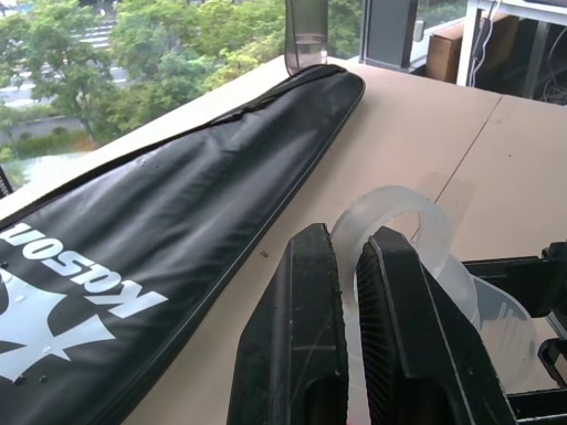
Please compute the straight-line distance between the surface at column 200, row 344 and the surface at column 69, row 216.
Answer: Measured in 3D, the distance from the surface at column 200, row 344 to the surface at column 69, row 216 is 14.4cm.
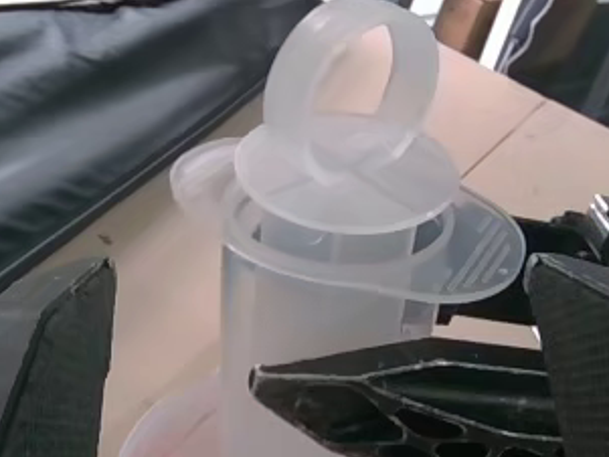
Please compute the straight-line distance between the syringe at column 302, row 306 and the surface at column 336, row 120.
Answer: Measured in 3D, the distance from the syringe at column 302, row 306 to the surface at column 336, row 120 is 3.3cm.
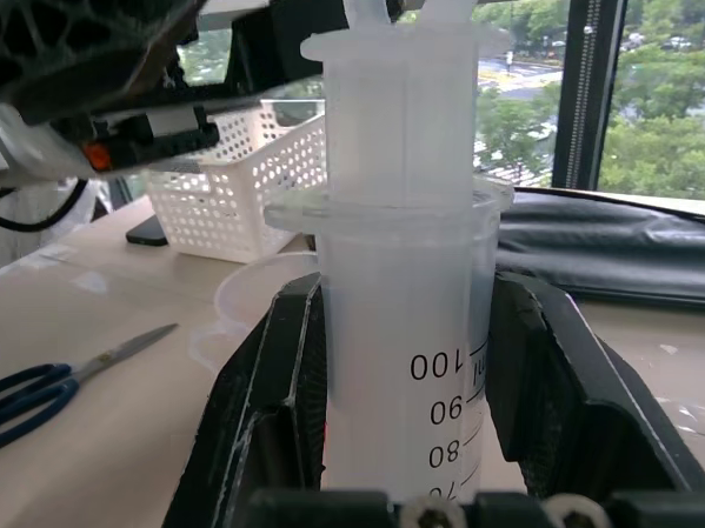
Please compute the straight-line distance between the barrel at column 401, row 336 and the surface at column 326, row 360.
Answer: Measured in 3D, the distance from the barrel at column 401, row 336 to the surface at column 326, row 360 is 1.8cm.
